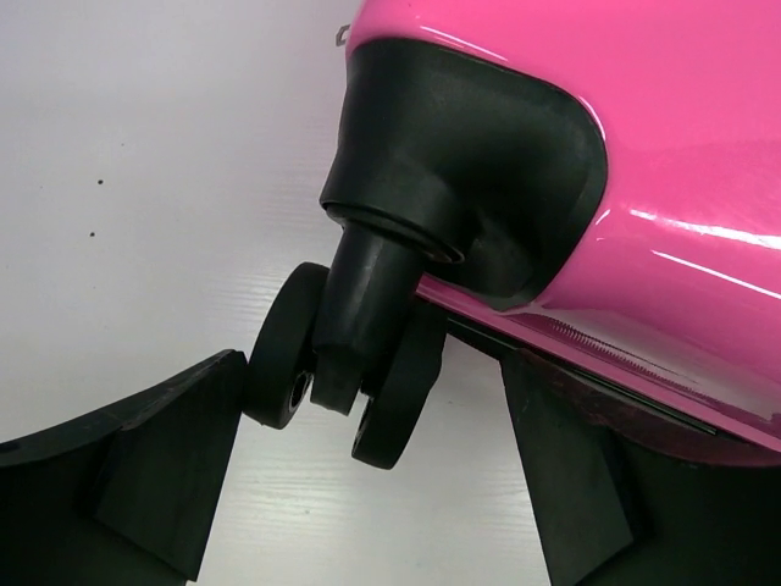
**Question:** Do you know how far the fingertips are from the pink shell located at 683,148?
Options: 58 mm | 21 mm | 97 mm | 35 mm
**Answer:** 97 mm

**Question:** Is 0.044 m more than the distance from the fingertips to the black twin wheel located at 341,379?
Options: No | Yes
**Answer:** Yes

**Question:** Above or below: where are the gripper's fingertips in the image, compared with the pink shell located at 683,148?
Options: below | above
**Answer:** below

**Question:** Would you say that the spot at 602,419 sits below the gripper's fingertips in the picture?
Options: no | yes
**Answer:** yes

